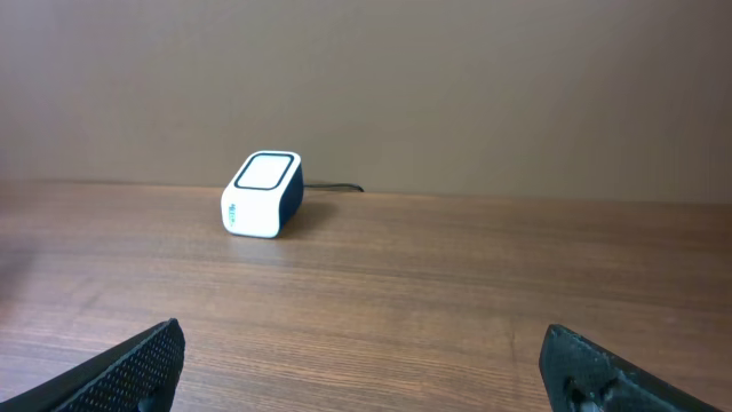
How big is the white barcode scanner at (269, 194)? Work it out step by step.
Physical size ≈ 11.2 cm
Endpoints: (222, 194), (302, 194)
Size in the image = 302 - 222 = 80 px
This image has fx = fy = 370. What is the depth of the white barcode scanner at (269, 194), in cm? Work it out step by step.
Depth = focal length · physical size / size in the image = 370 · 11.2 / 80 = 51.8 cm
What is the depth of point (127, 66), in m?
0.62
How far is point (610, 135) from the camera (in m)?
0.53
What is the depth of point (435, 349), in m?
0.33
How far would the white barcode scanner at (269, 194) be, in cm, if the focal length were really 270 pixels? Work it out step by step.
Depth = focal length · physical size / size in the image = 270 · 11.2 / 80 = 37.8 cm
